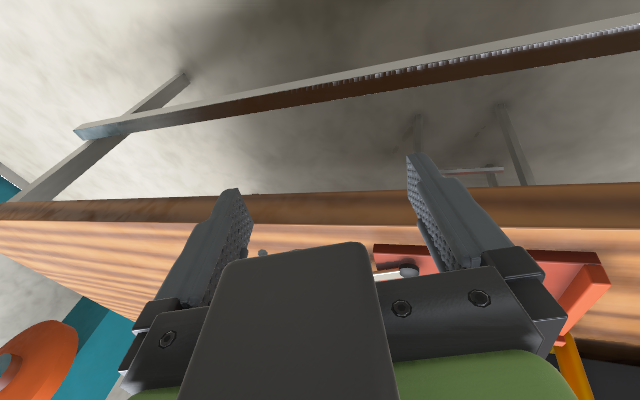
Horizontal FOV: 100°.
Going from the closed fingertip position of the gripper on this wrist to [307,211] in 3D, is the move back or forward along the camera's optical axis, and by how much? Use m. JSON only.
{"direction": "forward", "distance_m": 0.143}

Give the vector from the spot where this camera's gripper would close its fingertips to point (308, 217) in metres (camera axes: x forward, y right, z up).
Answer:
(0.137, -0.015, -0.024)

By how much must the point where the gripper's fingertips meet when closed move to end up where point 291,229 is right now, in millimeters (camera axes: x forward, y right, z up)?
(143, -34, -38)

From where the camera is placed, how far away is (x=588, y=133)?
0.979 meters

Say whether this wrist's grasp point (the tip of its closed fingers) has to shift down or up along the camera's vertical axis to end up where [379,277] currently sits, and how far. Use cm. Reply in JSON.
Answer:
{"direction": "down", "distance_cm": 8.6}

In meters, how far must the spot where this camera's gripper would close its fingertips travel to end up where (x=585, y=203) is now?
0.220

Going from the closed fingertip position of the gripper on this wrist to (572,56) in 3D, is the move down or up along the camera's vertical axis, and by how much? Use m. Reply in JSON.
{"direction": "up", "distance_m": 0.217}

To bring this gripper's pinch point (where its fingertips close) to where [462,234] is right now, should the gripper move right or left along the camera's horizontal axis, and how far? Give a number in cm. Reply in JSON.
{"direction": "right", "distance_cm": 4.6}

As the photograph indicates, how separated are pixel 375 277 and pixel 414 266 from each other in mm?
45

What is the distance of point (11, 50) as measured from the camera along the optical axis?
4.362 feet

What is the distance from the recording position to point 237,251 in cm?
14.0

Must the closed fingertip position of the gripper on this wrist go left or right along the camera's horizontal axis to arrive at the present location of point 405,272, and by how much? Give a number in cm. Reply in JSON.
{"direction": "right", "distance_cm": 8.0}

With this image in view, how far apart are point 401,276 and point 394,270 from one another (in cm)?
1.0

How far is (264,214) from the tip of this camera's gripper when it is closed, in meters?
0.175

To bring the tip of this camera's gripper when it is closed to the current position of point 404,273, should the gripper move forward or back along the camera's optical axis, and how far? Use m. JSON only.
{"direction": "forward", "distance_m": 0.105}

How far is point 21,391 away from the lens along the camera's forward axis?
76.47 inches

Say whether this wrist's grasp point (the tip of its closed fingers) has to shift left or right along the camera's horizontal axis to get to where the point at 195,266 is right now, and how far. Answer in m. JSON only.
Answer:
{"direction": "left", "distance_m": 0.052}

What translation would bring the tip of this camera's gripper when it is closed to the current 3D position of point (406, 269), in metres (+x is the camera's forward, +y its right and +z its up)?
(0.103, 0.081, -0.072)

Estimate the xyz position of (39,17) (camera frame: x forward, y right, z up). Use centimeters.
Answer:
(116.0, -120.2, 78.2)
